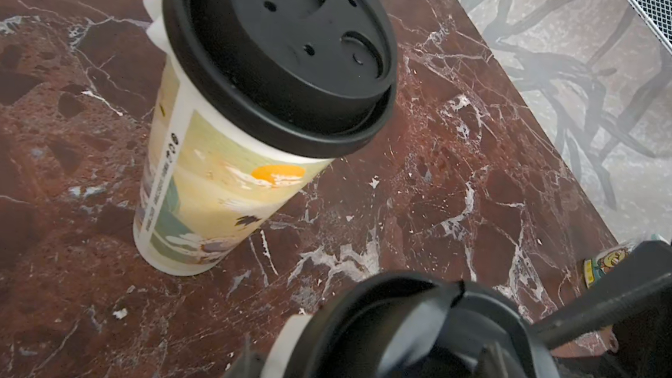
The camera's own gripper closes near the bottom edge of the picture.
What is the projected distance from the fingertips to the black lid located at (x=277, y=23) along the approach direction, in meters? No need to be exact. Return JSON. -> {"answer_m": 0.06}
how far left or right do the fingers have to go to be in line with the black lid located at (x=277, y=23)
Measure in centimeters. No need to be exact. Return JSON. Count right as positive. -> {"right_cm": -3}
